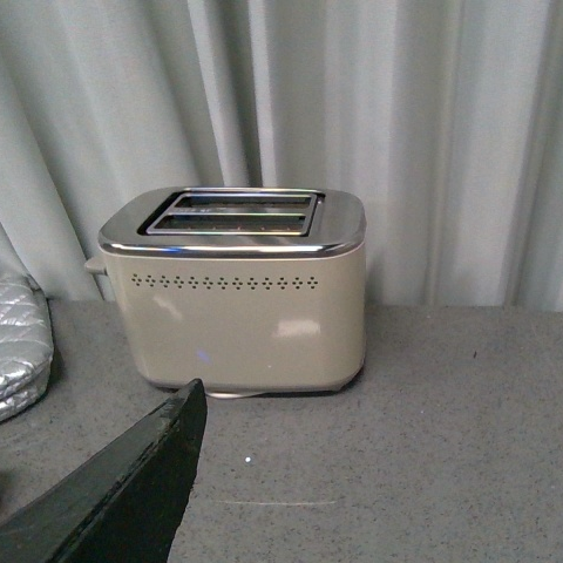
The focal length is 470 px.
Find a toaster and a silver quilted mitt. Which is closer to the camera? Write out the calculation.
Toaster: at (238, 282), depth: about 41.6 cm
Silver quilted mitt: at (12, 317), depth: about 57.1 cm
Compare the depths: 41.6 < 57.1
Closer: toaster
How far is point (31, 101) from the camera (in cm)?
55.7
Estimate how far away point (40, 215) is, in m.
0.596
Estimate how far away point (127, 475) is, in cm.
7.0
